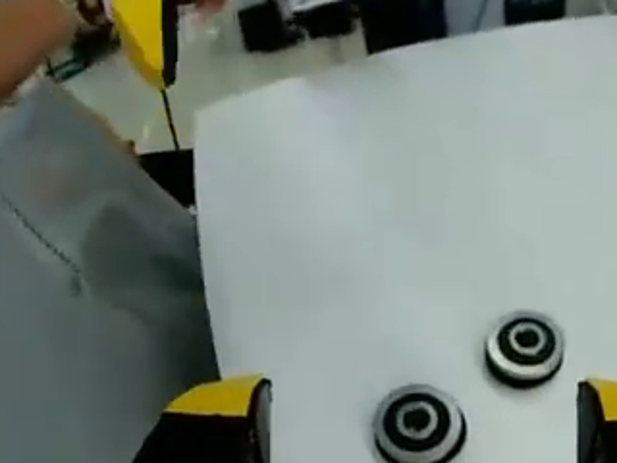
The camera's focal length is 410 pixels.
(1) Tell me the distance from the viewpoint to the point at x=292, y=35. Report lengths in centimeters. No need to be exact. Spell it out.
Solution: Three hundred twenty-nine centimetres.
(2) Is the point at x=297, y=326 nearer the camera than the point at x=247, y=251 is?
Solution: Yes.
(3) the camera and the point at x=529, y=406 more than 8 centimetres apart?
Solution: Yes.
(4) Depth of the point at x=527, y=286 from the viewer? Report lengths in centimeters. No need to be exact. Spell it out.
Solution: Twenty-three centimetres.
(5) closest to cam between the point at x=243, y=238 and the point at x=342, y=427?
Solution: The point at x=342, y=427.
(6) how far between the point at x=243, y=238 and the point at x=527, y=286
Report lengths in centimeters. No need to be exact. Spell it out.
Solution: Twenty-two centimetres.
